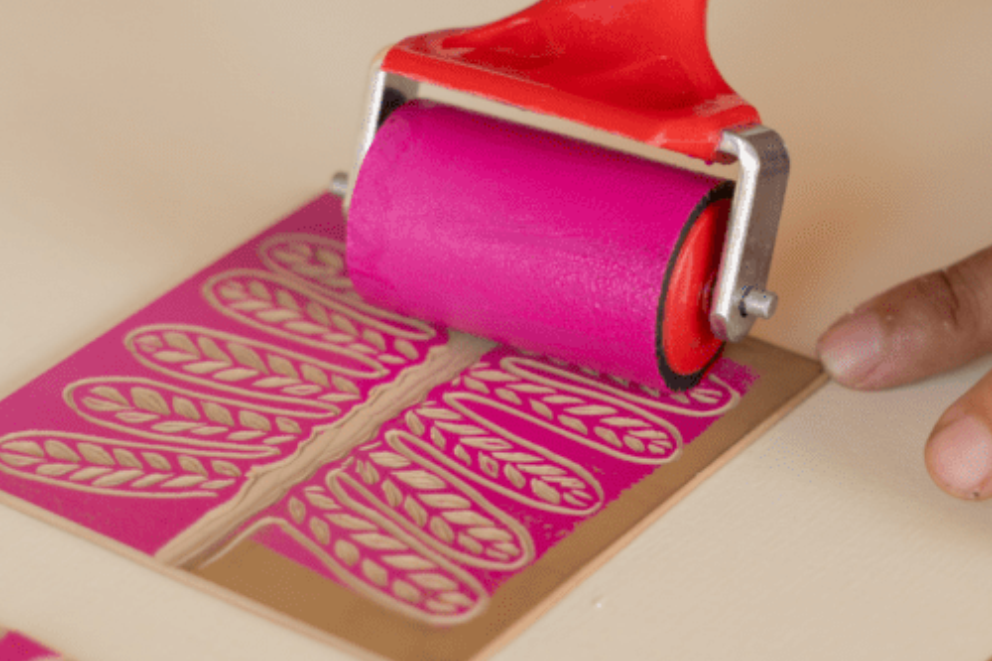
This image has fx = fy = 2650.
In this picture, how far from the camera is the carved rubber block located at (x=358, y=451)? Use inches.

16.3 in.

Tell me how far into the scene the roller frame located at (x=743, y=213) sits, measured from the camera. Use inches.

16.0 in.

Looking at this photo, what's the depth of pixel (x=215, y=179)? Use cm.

48.5 cm.

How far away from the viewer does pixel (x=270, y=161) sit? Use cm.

49.2 cm.

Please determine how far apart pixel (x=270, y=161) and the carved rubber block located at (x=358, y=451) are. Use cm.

9.5 cm.

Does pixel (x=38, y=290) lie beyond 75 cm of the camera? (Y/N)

N.

